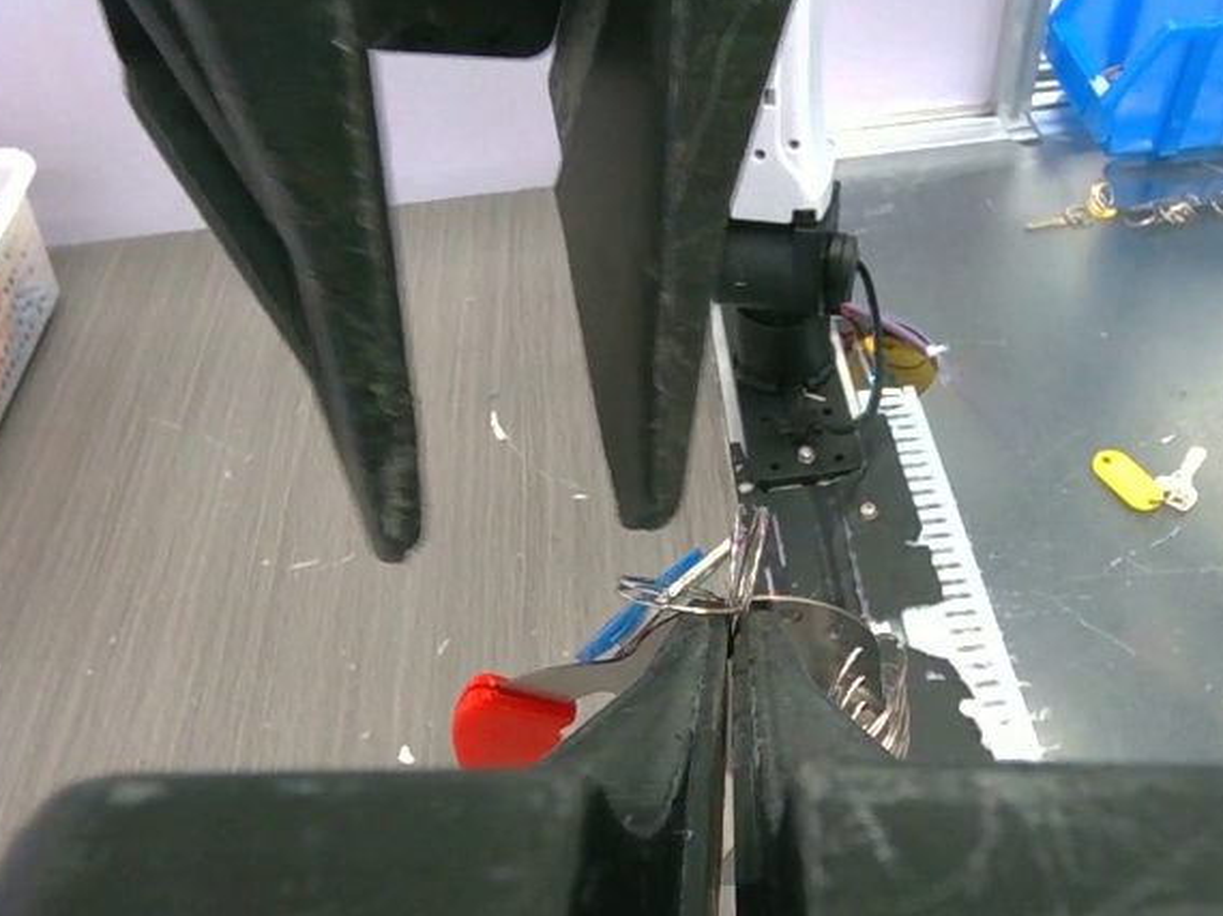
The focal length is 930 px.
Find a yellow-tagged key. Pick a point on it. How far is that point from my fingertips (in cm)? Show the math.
Where the fingertips would meet: at (724, 621), depth ≈ 14.9 cm
Yellow-tagged key: at (1123, 473), depth ≈ 55.9 cm
Forward = object depth − fingertip depth = 55.9 − 14.9 = 41.0 cm
Right of the fingertips ≈ 23.5 cm
Down from the fingertips ≈ -4.0 cm
Straight-line distance = √(forward² + right² + down²) = √(41.0² + 23.5² + (-4.0)²) = 47.4 cm
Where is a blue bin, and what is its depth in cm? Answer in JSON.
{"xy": [1198, 69], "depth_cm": 70.8}
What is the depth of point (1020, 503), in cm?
55.6
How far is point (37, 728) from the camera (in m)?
0.498
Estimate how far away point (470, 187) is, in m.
0.805
